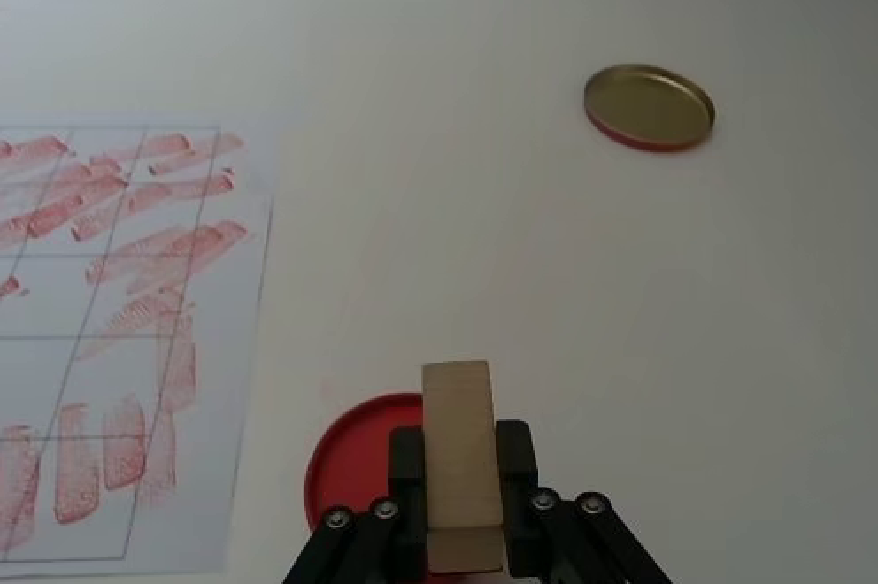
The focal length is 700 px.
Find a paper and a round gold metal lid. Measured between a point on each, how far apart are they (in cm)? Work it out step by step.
Paper: at (71, 269), depth ≈ 26.6 cm
Round gold metal lid: at (645, 107), depth ≈ 35.1 cm
Difference across the image ≈ 25.8 cm
Depth difference = 35.1 - 26.6 = 8.5 cm
Straight-line distance = sqrt(difference across the image^2 + depth difference^2) = sqrt(25.8^2 + 8.5^2) = 27.2 cm
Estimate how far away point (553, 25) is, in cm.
39.6
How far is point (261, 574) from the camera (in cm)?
19.9
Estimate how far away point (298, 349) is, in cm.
25.0
